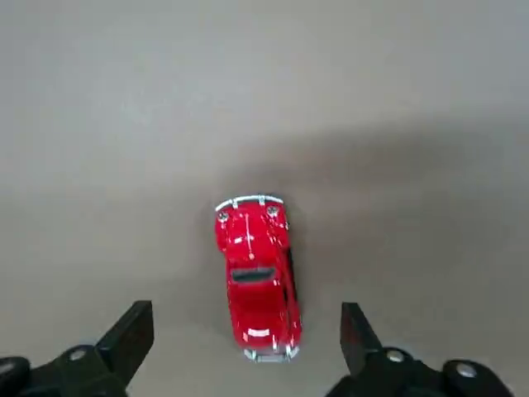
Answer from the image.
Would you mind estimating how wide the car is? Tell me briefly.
Just about 4.2 cm.

